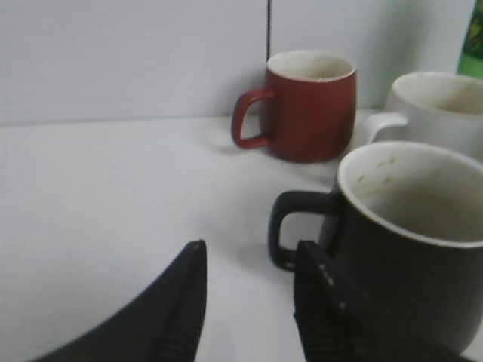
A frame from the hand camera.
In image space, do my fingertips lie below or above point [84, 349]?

The fingertips appear above point [84, 349] in the image.

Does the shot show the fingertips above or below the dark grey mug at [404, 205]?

In the shot, the fingertips are below the dark grey mug at [404, 205].

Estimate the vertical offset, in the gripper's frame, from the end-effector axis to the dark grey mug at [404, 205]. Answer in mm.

Shift 26 mm down.

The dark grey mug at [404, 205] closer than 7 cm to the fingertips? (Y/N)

N

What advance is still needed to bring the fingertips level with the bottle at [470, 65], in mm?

Close to 232 mm.

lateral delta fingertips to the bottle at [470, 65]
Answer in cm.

19.1 cm to the right, roughly.

